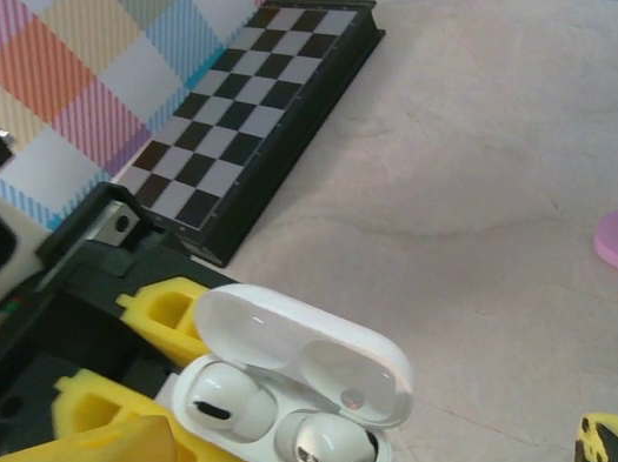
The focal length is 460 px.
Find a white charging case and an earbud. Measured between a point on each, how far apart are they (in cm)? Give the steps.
White charging case: pixel (316, 360), depth ≈ 11.0 cm
Earbud: pixel (226, 401), depth ≈ 11.4 cm
Gap across the image ≈ 2.5 cm
Depth gap = 11.4 − 11.0 = 0.4 cm
Total distance = √(gap across the image² + depth gap²) = √(2.5² + 0.4²) = 2.5 cm
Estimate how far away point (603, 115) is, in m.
0.418
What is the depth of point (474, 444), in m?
0.322
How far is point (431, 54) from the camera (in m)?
0.529
